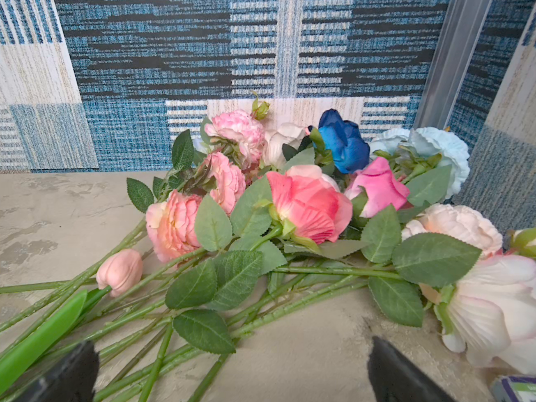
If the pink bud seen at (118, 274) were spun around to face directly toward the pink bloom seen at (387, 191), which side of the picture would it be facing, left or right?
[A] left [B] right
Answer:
B
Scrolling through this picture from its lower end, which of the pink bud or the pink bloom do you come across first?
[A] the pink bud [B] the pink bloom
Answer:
A
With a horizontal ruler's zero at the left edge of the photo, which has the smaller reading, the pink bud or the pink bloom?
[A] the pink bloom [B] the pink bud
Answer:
B
